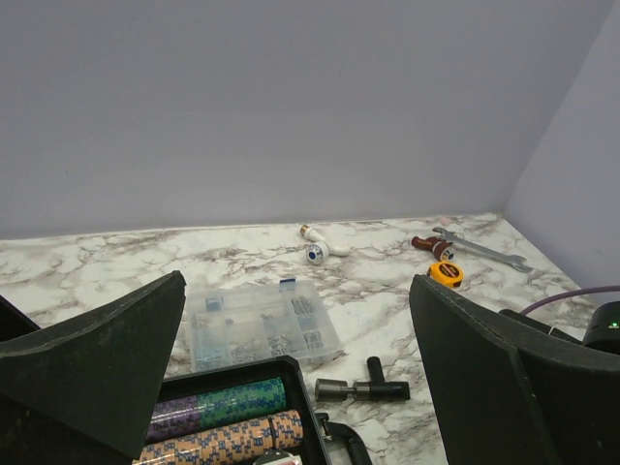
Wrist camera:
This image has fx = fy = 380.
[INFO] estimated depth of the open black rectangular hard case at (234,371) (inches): 18.5
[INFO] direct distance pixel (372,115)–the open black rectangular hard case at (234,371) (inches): 20.0
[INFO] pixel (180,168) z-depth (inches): 26.5
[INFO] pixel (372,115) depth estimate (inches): 28.0
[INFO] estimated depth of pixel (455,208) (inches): 36.9
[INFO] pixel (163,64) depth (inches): 22.1
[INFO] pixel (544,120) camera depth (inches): 33.1
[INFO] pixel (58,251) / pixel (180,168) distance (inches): 10.0
